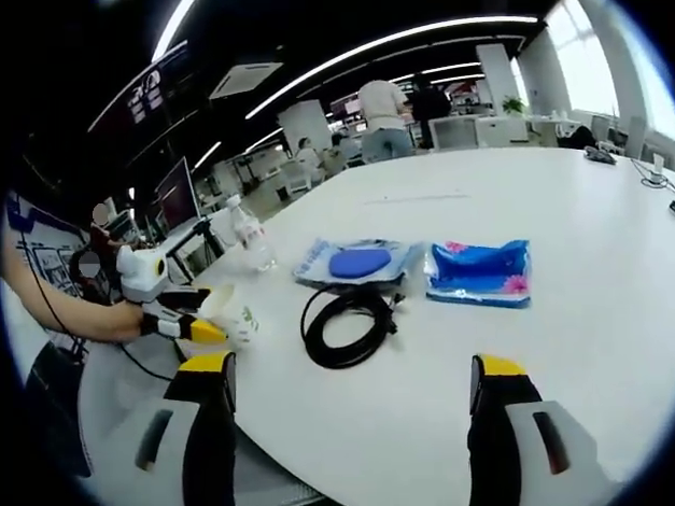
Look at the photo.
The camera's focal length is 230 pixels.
How far into the scene is the spot at pixel column 544, row 237, counting from the camera?
1. 0.340 meters
2. 0.241 meters
2
How far into the scene is the spot at pixel column 463, row 321, counting from the camera?
1. 0.096 meters
2. 0.205 meters
2
How far into the scene is the spot at pixel column 503, row 104, counting from the camera?
1. 3.273 meters
2. 2.142 meters
2
How far into the scene is the spot at pixel column 545, row 227, counting from the camera?
1. 0.546 meters
2. 0.256 meters
2
How far into the scene is the spot at pixel column 370, row 93, counting from the camera?
1. 3.130 meters
2. 1.811 meters
2
How far into the scene is the spot at pixel column 387, row 410, counting from the camera?
1. 0.293 meters
2. 0.086 meters
3. 0.159 meters
3
